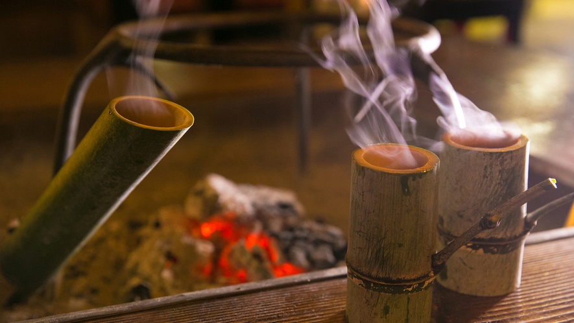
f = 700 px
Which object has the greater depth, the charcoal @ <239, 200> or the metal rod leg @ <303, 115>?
metal rod leg
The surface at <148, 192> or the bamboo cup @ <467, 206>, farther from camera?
surface at <148, 192>
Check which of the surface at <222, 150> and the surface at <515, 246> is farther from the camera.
surface at <222, 150>
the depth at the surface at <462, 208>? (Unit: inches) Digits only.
21.2
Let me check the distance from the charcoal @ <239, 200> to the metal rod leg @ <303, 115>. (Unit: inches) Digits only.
8.4
